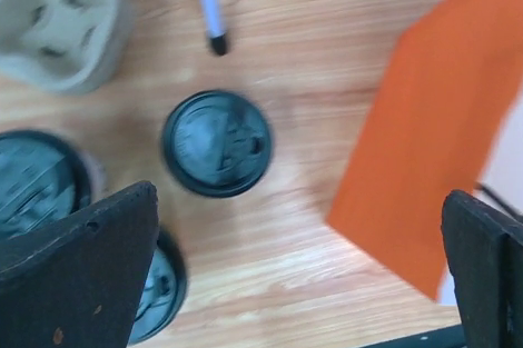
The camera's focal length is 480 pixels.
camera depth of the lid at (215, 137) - 40.6 centimetres
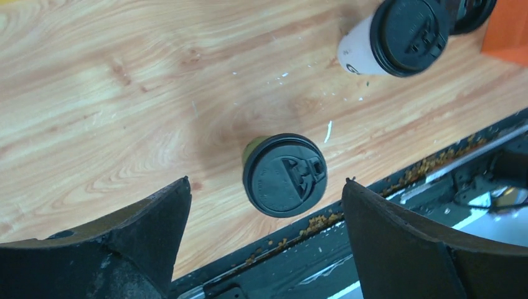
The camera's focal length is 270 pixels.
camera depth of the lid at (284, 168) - 26.8 centimetres
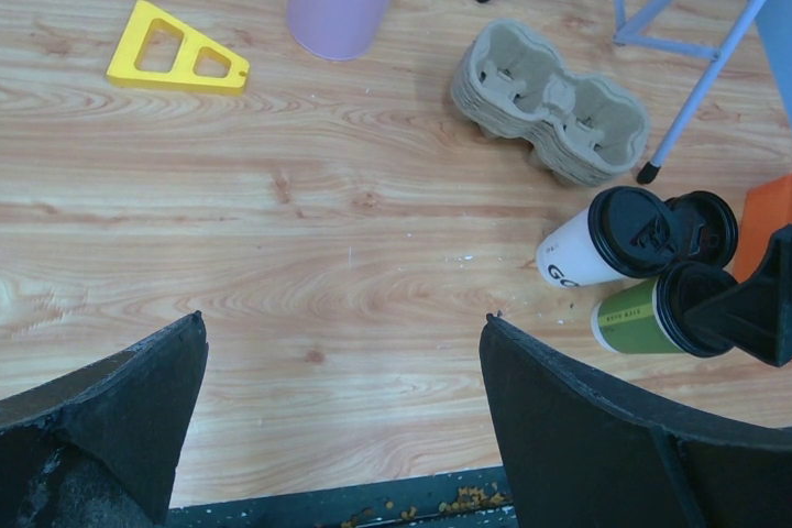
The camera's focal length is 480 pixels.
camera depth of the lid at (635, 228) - 43.2 centimetres
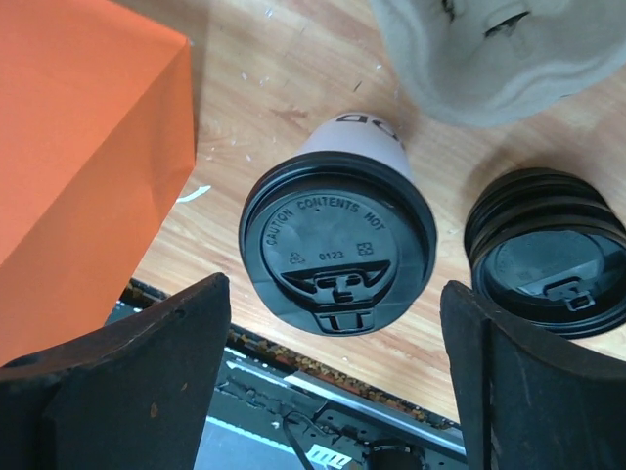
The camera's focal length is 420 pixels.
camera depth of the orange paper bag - 16.5 centimetres
